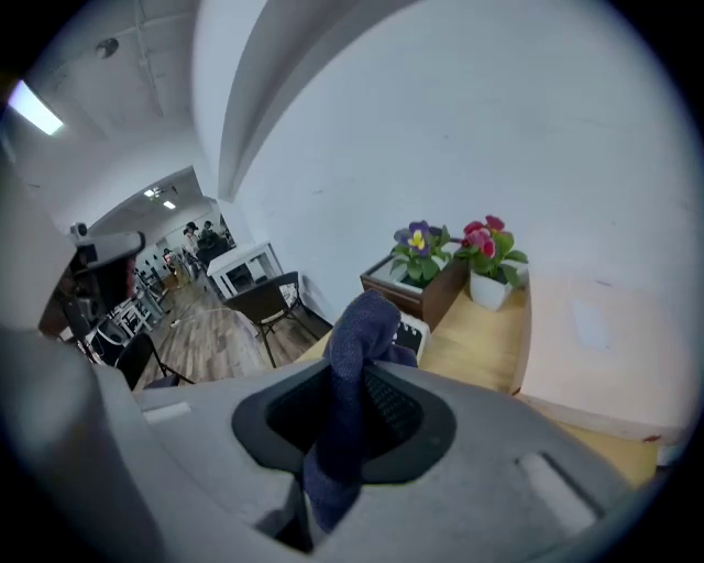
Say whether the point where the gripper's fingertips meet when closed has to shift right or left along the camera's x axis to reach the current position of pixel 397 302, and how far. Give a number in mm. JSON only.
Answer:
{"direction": "right", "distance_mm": 80}

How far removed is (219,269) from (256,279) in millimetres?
1525

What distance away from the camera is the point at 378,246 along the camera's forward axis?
50.0 cm

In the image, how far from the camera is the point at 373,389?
0.274 feet

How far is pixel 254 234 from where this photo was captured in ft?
5.538

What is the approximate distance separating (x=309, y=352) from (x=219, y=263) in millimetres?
1550

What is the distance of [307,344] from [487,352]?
50.03 inches

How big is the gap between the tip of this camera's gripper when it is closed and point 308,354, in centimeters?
22.2

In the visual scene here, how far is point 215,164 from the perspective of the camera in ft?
3.257

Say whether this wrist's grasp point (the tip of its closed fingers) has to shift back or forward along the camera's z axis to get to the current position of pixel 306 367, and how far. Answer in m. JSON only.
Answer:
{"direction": "back", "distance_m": 0.021}

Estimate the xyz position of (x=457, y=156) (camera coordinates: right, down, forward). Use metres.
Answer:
(0.196, -0.220, 0.228)

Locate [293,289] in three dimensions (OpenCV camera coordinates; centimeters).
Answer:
(-41.5, 8.6, 120.4)

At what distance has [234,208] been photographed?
1902mm

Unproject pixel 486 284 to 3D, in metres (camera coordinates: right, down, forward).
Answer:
(0.226, 0.010, 0.225)

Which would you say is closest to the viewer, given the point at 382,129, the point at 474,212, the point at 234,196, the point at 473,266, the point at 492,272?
the point at 492,272

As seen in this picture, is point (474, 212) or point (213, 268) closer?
point (474, 212)

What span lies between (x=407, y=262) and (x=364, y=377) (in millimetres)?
198

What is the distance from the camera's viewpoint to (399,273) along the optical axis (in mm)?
264

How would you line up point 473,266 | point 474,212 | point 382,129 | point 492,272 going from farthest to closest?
1. point 382,129
2. point 474,212
3. point 473,266
4. point 492,272

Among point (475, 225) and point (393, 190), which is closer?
point (475, 225)

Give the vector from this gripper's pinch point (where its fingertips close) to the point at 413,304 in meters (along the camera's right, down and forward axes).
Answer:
(0.095, -0.018, 0.110)

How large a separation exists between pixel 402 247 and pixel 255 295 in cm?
82.7

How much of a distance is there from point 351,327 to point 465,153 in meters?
0.341

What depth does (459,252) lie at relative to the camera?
0.253 m

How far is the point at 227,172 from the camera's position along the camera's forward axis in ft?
3.686

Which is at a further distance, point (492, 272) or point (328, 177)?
point (328, 177)

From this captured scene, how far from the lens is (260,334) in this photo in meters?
1.479
